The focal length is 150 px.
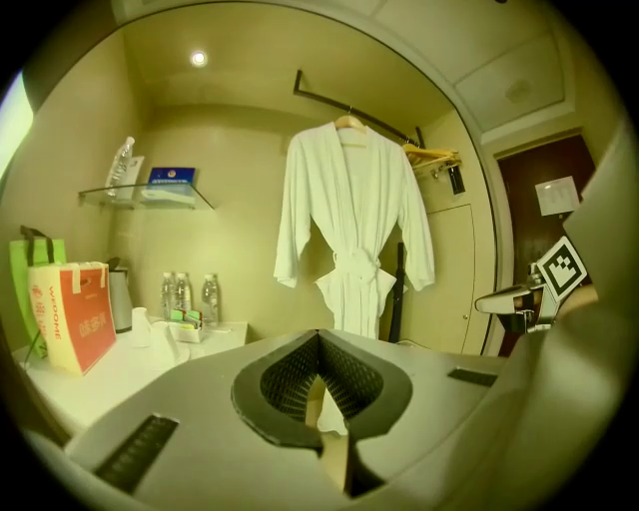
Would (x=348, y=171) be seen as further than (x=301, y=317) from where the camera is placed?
No

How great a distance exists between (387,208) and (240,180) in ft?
2.079

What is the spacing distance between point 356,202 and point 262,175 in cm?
47.0

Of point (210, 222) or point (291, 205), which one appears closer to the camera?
point (291, 205)

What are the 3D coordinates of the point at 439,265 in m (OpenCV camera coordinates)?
(0.661, 0.064, 0.692)

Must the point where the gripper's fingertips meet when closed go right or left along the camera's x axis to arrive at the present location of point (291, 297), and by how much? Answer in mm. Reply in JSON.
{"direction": "left", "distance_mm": 135}

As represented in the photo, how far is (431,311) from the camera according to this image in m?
0.708

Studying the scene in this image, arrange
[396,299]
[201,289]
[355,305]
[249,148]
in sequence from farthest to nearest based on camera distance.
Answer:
[396,299]
[249,148]
[201,289]
[355,305]

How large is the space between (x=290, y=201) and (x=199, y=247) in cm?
43.9

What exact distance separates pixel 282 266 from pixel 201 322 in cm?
34.8

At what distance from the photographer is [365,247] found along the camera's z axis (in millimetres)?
455

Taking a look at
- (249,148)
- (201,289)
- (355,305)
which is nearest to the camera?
(355,305)

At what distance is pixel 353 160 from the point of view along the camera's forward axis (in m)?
0.492

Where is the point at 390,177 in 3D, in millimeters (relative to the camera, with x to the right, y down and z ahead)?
(261, -280, 480)

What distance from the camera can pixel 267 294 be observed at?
0.635 m

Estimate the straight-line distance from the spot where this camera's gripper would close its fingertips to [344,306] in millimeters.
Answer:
362

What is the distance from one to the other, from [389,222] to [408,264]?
16.5cm

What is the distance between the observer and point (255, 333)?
60.7 centimetres

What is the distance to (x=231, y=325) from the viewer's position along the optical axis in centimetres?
54.4

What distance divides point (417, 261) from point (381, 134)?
0.943m

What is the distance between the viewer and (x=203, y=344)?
1.212ft

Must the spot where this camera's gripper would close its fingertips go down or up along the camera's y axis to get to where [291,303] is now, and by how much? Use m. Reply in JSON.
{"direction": "down", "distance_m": 0.177}

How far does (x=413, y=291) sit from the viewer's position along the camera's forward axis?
32.69 inches

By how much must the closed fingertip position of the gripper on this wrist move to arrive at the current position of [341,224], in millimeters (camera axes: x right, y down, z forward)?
(66, -149, 356)

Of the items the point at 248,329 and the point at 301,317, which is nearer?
the point at 248,329

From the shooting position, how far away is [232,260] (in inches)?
23.10

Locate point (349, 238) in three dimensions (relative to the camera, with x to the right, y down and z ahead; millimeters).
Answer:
(97, -51, 460)
